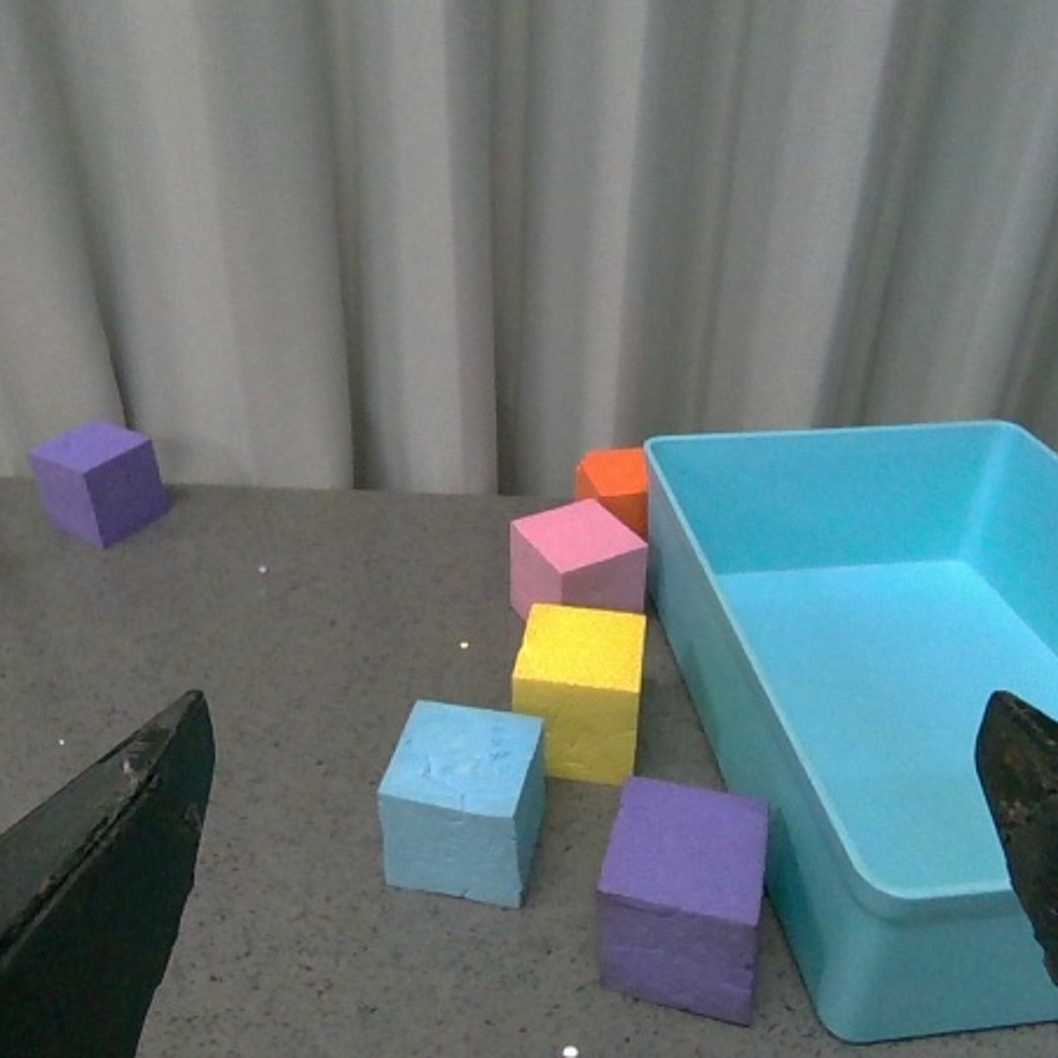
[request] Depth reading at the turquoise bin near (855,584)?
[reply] 23.6 in
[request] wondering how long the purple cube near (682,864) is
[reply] 3.2 in
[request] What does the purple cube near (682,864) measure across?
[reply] 2.3 in
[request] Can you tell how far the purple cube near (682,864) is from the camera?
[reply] 13.5 in
